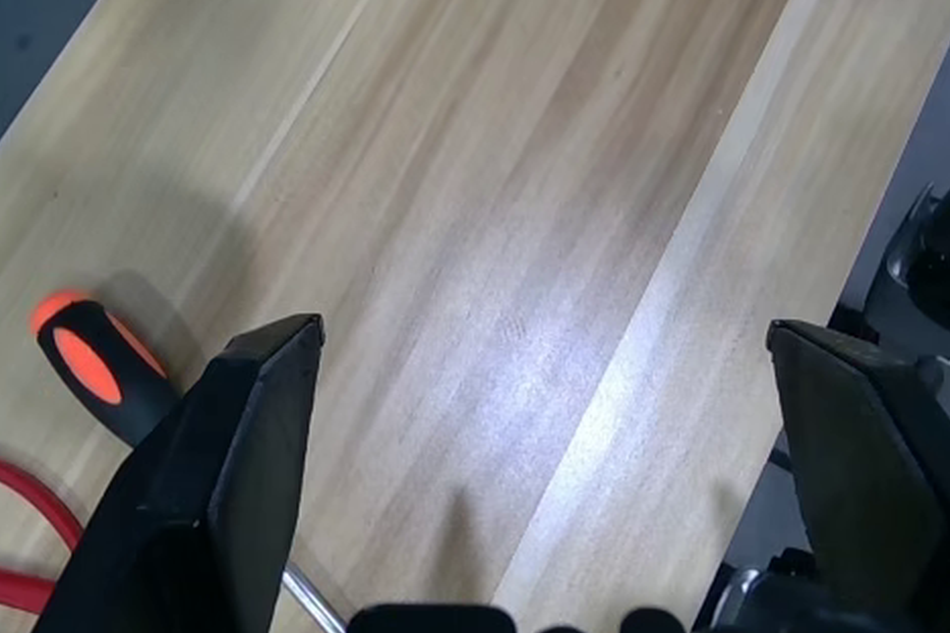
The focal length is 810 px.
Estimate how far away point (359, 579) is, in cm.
23.7
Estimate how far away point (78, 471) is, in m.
0.258
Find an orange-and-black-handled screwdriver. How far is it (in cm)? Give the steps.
Location: (98, 357)
Edges: (72, 390), (131, 331)
Size in pixels = sqrt((131 - 72)^2 + (390 - 331)^2) = 83 px
True size ≈ 2.4 cm
Distance = focal length * true size / size in pixels = 810 * 2.4 / 83 = 23.4 cm
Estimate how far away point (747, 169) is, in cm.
25.4
